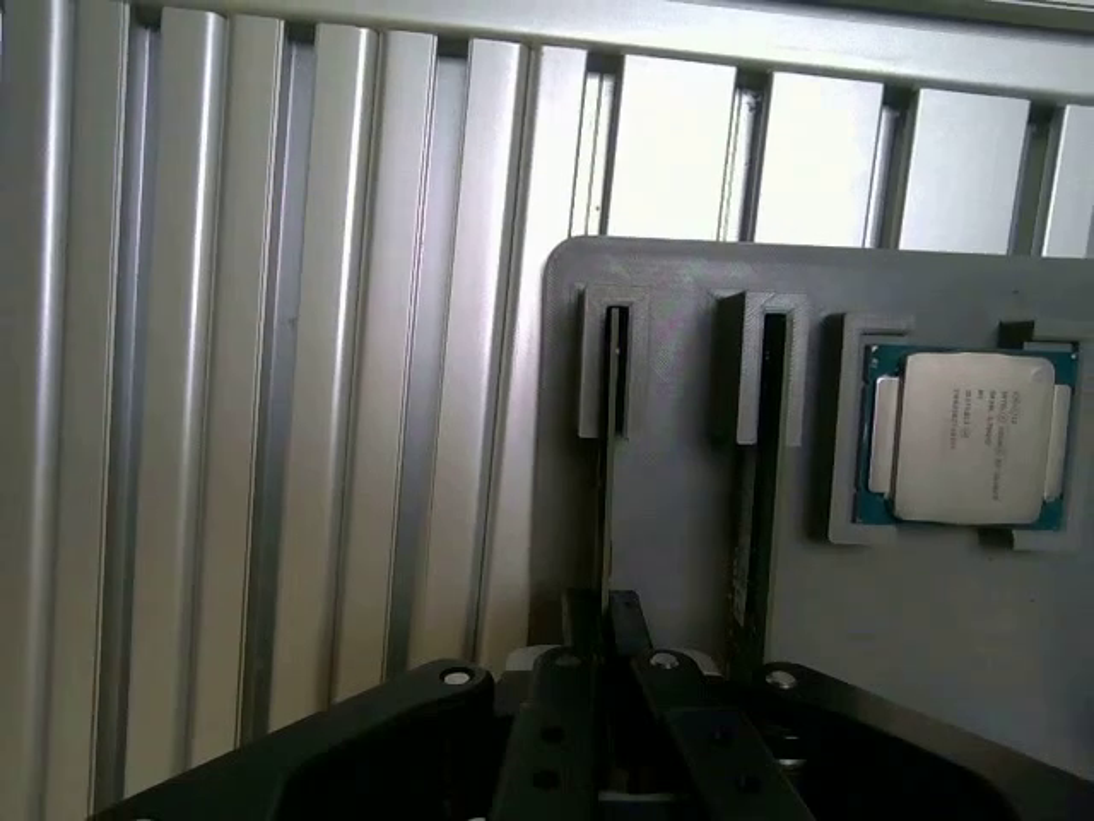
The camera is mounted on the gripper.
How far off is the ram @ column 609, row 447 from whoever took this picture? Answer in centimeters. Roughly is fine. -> 15 cm
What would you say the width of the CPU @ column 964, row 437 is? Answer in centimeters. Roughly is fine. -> 5 cm
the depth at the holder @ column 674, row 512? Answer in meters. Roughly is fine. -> 0.18 m
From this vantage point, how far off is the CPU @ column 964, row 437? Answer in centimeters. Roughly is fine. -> 16 cm
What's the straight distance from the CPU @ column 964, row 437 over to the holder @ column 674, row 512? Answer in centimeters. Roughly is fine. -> 7 cm
